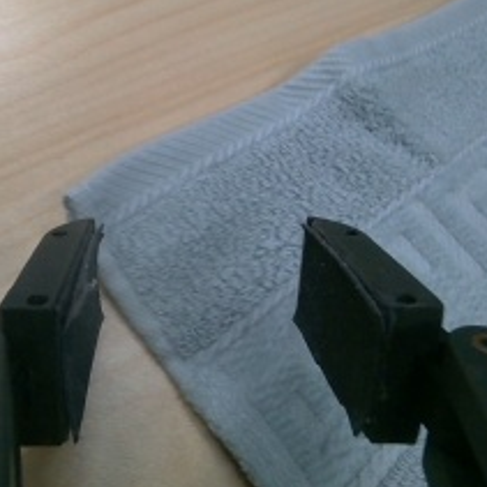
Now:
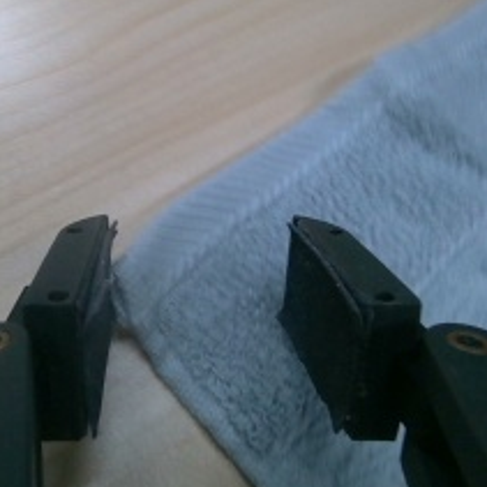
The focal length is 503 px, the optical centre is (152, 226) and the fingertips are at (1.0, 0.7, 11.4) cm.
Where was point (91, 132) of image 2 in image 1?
[34, 121]
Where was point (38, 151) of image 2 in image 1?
out of view
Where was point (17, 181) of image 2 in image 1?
out of view
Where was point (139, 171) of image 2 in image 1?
[78, 160]
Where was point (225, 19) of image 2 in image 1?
[177, 18]
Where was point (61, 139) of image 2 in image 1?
[4, 126]
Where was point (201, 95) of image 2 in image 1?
[146, 91]
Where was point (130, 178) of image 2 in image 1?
[68, 168]
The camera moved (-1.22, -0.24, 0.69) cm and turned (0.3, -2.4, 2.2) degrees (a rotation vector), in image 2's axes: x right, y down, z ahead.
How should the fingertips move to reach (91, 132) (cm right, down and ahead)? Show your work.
In image 1: (34, 121)
Lens distortion: small
Without the rotation = (34, 121) rotated by (-0.3, 2.4, -2.2) degrees = (52, 129)
Shift in x = 52 − 91 = -39 px
Pixels from centre = 52 − 152 = -100 px
Depth = (focal length × move right − pixels from centre × move ahead) / shift = (503 × (-1.22) − (-100) × 0.69) / (-39) = (-613.66 − (-69)) / (-39) = -544.66 / (-39) = 14.0 cm
Right of the camera = (x − centre x) × depth / focal length = (91 − 152) × 14.0 / 503 = -1.7 cm
Down from the camera = (y − centre y) × depth / focal length = (132 − 226) × 14.0 / 503 = -2.6 cm
Offset = (right, down, depth) − fingertips = (-1.7, -2.6, 14.0) − (1.0, 0.7, 11.4) = (-2.7, -3.3, 2.6) cm
Between the fingers? no
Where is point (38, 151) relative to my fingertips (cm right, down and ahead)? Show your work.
In image 1: out of view, so can't triangulate
Estimated depth ≈ 13.4 cm
Right of the camera = (x − centre x) × depth / focal length = (38 − 152) × 13.4 / 503 = -3.0 cm
Down from the camera = (y − centre y) × depth / focal length = (151 − 226) × 13.4 / 503 = -2.0 cm
Offset = (right, down, depth) − fingertips = (-3.0, -2.0, 13.4) − (1.0, 0.7, 11.4) = (-4.0, -2.7, 2.0) cm
Between the fingers? no
